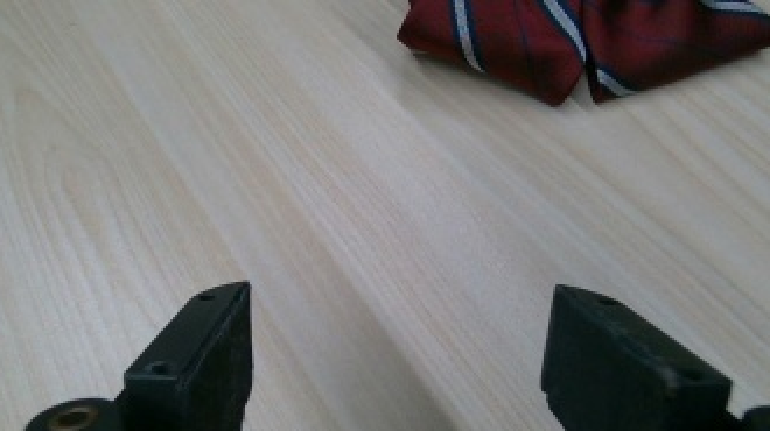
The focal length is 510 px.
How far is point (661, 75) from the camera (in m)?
0.18
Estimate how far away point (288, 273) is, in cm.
17.2
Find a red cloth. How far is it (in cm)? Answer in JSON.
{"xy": [640, 43], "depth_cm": 17.5}
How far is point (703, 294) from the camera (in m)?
0.15
